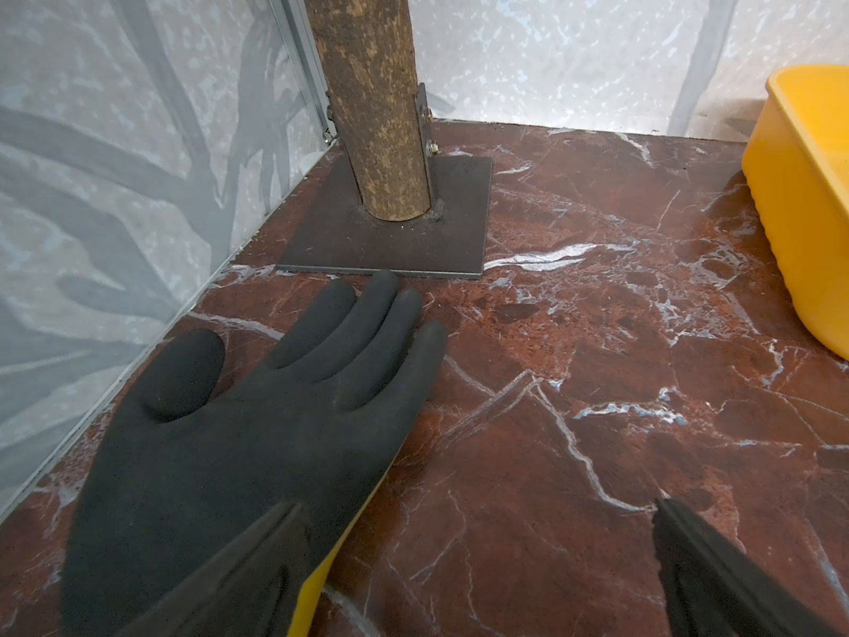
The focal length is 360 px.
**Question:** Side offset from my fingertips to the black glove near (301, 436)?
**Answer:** left: 68 mm

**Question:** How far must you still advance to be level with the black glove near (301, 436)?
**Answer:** 41 mm

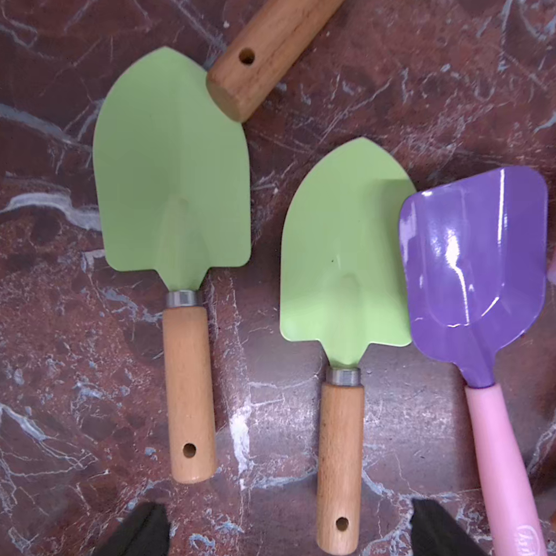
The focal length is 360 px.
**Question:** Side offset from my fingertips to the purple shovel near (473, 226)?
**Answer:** right: 88 mm

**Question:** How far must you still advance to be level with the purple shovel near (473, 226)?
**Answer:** 108 mm

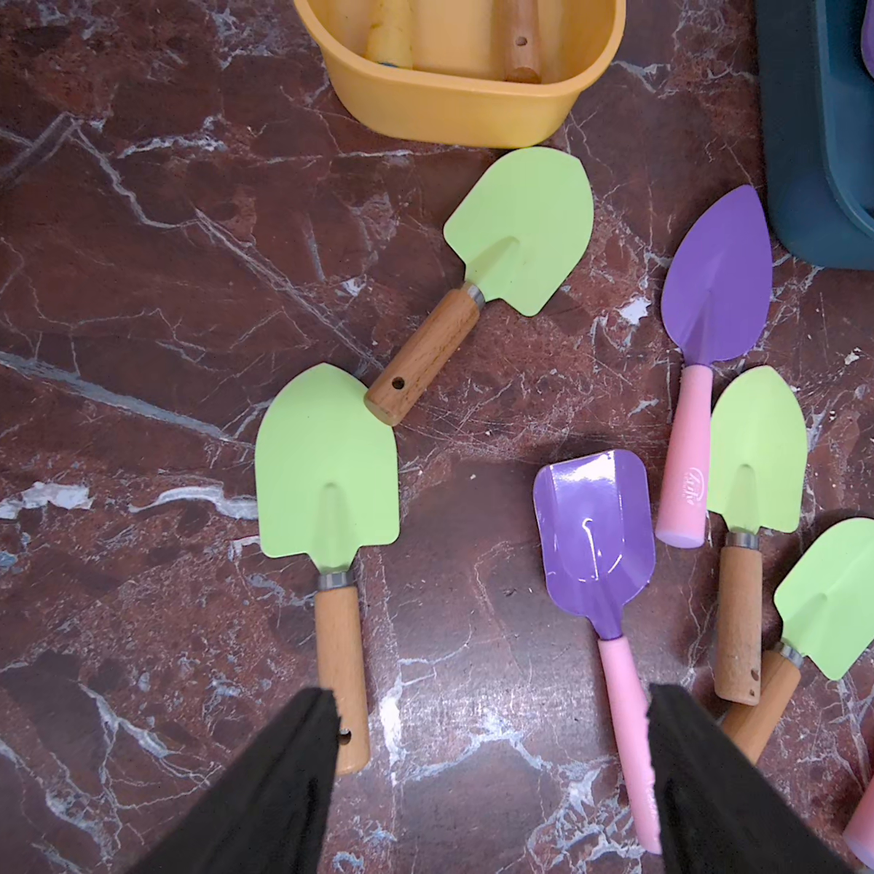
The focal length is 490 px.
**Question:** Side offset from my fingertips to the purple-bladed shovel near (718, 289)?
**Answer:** right: 147 mm

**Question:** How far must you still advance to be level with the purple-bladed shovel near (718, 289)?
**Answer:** 256 mm

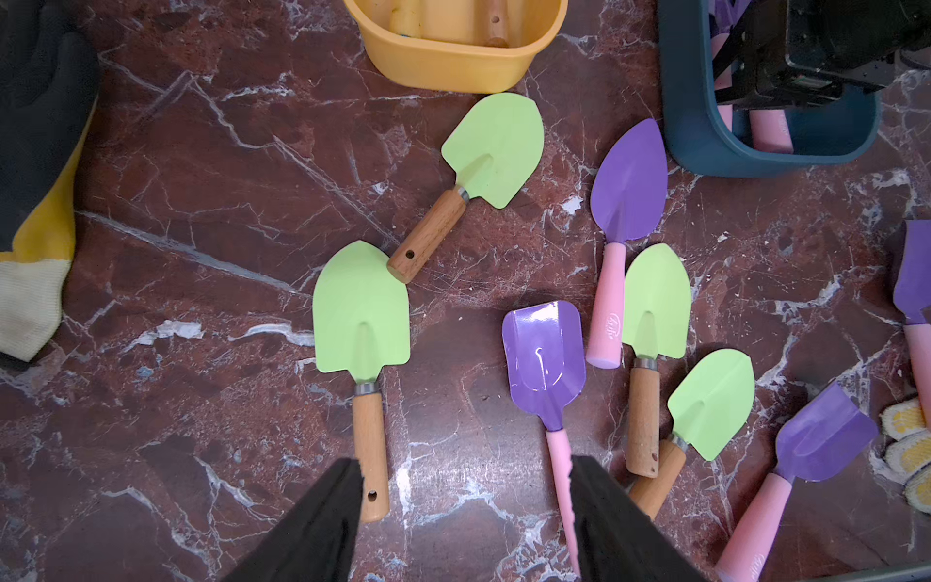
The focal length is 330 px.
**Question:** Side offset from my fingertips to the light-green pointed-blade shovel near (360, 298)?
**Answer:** left: 83 mm

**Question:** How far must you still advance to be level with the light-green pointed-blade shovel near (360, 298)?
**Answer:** 171 mm

